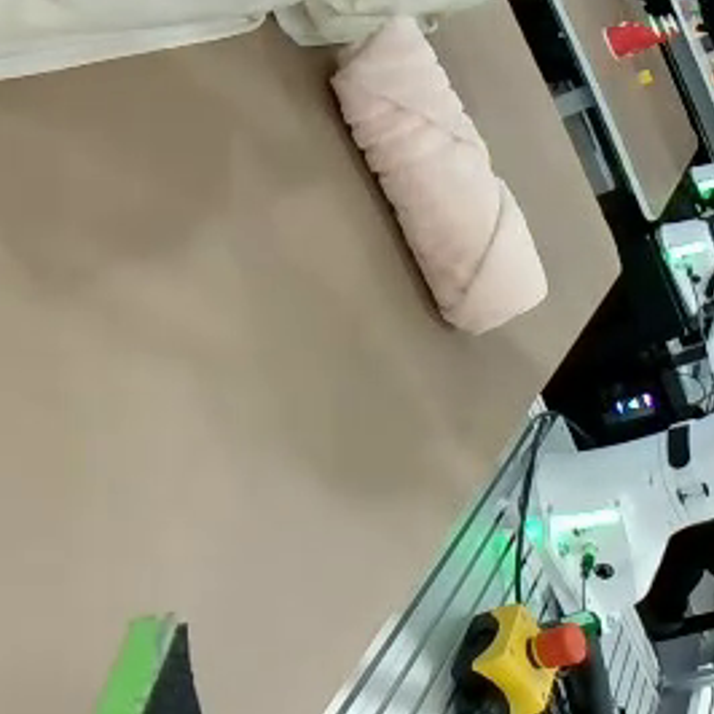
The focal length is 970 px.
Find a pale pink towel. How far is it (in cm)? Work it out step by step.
Pixel: (438, 175)
Opposite edges: (368, 39), (509, 320)
Span in the image = sqrt((509 - 368)**2 + (320 - 39)**2) = 314 px
True span ~ 20.9 cm
Depth = focal length * true span / span in the image = 970 * 20.9 / 314 = 64.6 cm
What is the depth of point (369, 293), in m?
0.598
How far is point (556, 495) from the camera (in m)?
1.071
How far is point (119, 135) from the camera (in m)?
0.432
